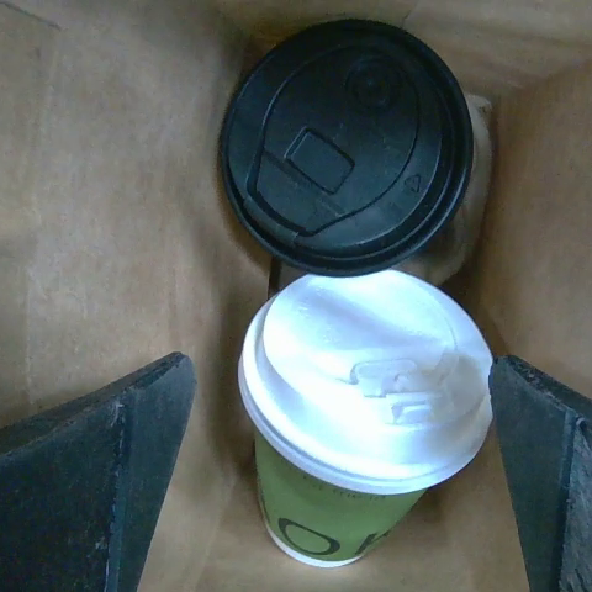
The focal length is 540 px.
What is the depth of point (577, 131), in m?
0.16
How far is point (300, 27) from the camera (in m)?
0.17
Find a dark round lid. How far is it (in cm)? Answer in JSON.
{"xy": [348, 142], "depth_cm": 16.9}
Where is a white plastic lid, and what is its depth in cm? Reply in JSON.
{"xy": [363, 369], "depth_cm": 16.3}
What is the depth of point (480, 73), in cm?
19.4
